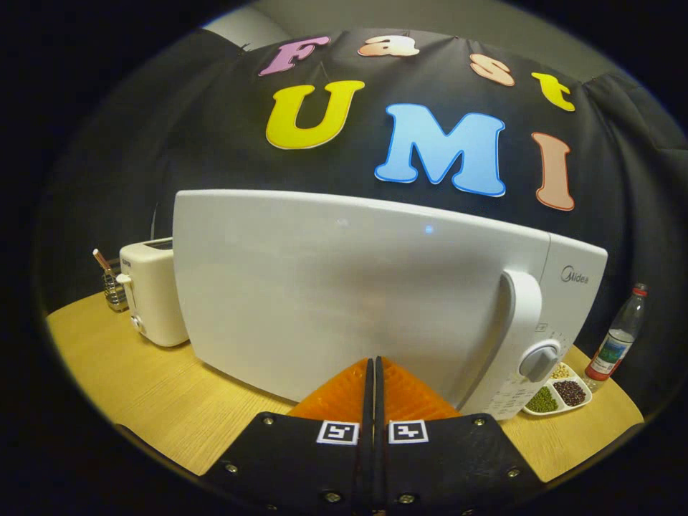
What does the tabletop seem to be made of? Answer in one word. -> Wood
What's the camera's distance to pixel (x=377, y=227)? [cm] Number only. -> 12.8
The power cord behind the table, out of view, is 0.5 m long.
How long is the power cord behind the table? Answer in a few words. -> 0.5 m
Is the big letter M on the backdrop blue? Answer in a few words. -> Yes, it is blue.
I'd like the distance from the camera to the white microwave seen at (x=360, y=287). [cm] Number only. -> 13.8
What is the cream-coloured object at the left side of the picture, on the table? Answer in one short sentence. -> It is a toaster.
